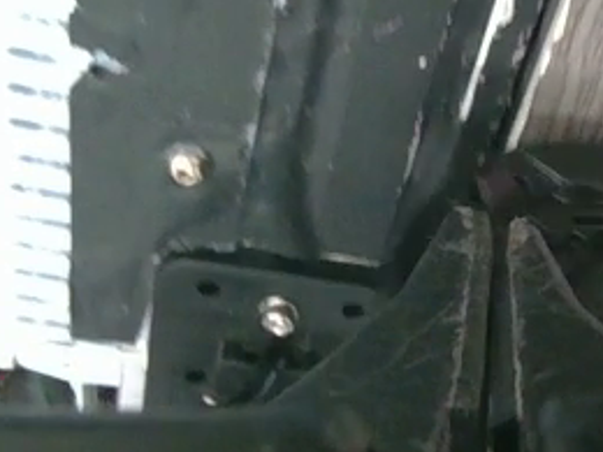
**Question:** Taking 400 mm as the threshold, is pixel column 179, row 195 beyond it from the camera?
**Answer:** no

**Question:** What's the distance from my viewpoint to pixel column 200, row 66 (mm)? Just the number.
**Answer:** 247

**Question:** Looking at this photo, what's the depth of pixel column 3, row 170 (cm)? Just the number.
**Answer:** 27.9

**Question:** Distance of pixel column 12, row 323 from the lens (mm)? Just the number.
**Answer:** 323

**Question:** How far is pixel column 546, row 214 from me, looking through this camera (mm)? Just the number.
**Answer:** 247

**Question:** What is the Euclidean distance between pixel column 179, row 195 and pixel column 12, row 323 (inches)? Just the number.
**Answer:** 3.1

